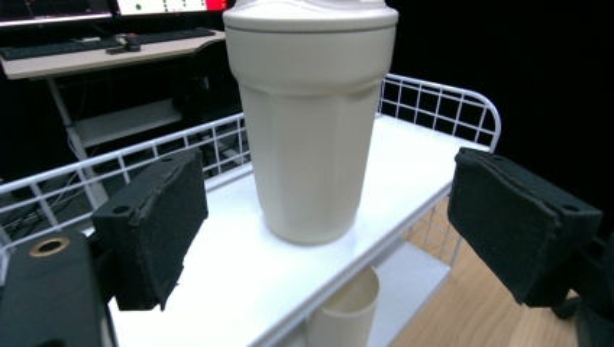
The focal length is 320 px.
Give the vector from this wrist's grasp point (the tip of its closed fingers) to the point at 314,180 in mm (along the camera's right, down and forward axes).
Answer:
(0, 8, 73)

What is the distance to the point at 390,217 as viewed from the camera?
24.0cm

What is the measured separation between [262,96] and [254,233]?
4.19 inches

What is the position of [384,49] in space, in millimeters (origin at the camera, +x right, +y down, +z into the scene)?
(38, -61, 154)

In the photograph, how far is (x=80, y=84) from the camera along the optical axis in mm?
1638

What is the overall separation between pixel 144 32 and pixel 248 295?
1.909 m

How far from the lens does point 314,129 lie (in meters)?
0.163

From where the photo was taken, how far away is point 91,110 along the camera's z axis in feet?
5.602

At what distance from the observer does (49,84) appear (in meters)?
1.381

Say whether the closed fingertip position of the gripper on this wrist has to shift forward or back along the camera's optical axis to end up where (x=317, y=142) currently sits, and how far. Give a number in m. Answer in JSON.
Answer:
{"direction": "forward", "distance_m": 0.060}

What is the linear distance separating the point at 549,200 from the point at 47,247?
0.107 metres

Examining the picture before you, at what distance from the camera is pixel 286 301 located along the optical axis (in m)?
0.178

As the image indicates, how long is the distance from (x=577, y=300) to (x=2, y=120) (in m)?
2.144

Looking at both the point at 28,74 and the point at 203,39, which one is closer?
the point at 28,74

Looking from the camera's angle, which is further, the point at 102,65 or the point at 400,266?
the point at 102,65

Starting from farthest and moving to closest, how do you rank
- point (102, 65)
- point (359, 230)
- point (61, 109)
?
point (61, 109) → point (102, 65) → point (359, 230)

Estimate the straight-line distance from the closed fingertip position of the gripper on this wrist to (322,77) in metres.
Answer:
0.055

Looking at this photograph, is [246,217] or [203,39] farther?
[203,39]

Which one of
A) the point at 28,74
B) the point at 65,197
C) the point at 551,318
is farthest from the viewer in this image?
the point at 65,197

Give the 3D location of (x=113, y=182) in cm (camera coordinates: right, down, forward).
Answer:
(-111.0, 5.2, 179.1)

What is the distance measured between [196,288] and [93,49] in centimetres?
158.8

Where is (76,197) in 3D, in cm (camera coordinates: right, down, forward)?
(-123.2, 12.5, 166.1)

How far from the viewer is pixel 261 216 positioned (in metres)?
0.243

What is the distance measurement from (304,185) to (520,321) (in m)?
0.380

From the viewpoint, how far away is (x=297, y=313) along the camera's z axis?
17.7 cm

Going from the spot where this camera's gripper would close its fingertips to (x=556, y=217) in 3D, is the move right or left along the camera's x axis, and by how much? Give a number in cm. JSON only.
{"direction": "right", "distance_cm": 4.8}

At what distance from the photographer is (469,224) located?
0.301 feet
